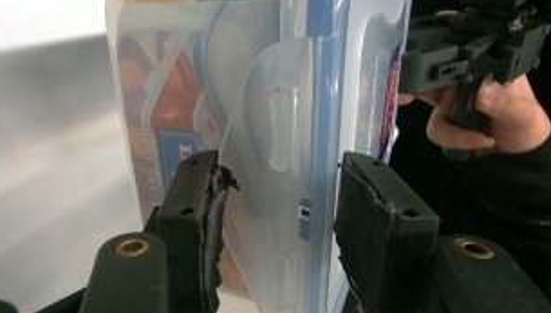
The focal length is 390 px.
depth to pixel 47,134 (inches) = 7
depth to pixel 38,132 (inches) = 7
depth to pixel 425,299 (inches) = 3
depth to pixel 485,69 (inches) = 10
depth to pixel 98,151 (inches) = 7
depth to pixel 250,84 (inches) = 4
